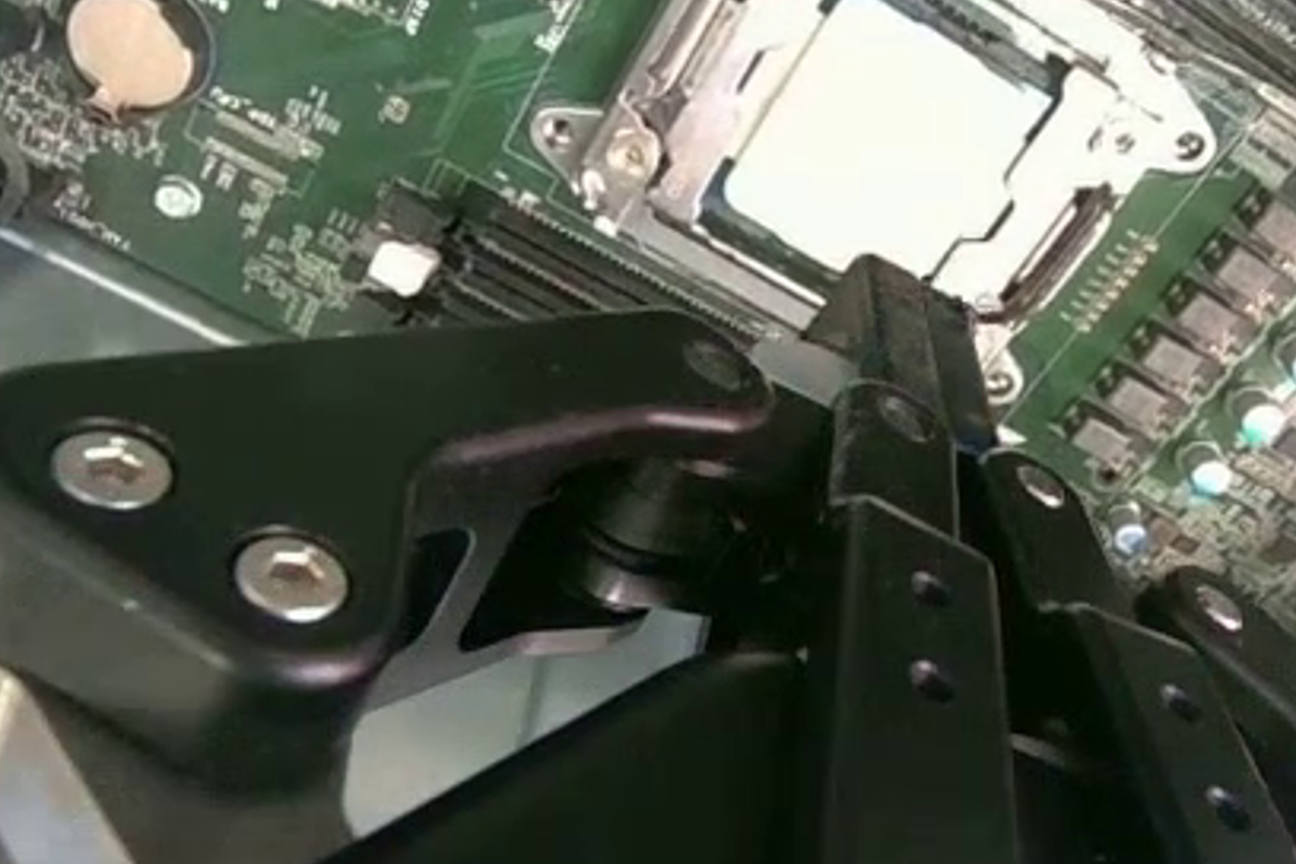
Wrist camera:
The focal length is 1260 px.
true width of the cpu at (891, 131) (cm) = 4.5
